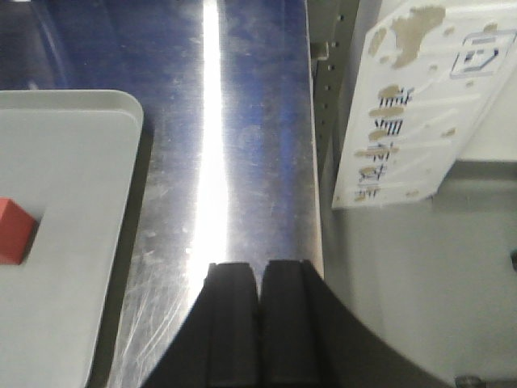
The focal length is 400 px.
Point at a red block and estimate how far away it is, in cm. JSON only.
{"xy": [17, 224], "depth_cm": 27.7}
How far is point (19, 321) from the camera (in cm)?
26.5
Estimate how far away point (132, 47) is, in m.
0.394
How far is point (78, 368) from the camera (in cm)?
24.8
